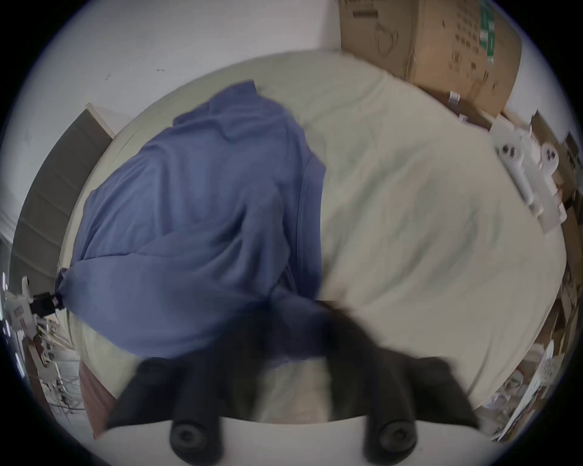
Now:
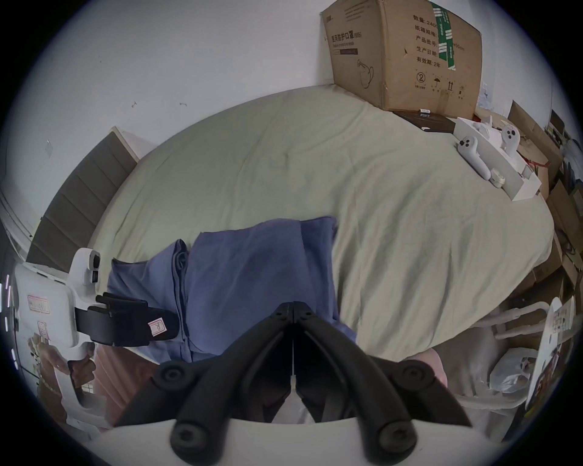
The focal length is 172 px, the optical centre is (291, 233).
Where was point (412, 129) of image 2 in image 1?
[448, 116]
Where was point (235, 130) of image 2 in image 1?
[210, 95]
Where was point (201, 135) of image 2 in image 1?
[173, 103]
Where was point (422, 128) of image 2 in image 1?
[459, 116]
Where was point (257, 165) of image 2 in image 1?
[222, 146]
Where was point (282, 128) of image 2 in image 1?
[269, 90]
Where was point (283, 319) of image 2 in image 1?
on the gripper
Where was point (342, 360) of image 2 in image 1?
on the gripper
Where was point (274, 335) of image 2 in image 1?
on the gripper
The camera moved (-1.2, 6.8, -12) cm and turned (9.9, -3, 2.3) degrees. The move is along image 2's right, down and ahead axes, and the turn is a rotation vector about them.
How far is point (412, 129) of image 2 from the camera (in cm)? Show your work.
In image 1: (448, 116)
Lens distortion: too large to triangulate
Depth ≈ 33.0 cm
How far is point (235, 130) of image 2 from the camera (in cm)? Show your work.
In image 1: (210, 95)
Lens distortion: too large to triangulate
Depth ≈ 51.1 cm
